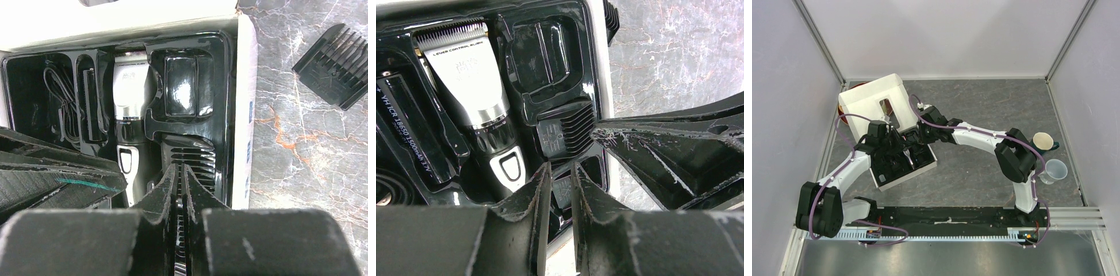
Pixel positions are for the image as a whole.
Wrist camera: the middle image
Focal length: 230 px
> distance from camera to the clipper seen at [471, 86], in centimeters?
13.6 centimeters
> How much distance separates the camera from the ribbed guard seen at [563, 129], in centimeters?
18.8 centimeters
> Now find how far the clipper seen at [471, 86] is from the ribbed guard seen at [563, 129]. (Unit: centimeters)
8.0 centimeters
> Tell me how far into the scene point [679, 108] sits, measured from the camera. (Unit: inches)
16.7 inches
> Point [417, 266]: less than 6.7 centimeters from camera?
yes
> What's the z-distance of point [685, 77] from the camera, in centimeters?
40.6 centimeters
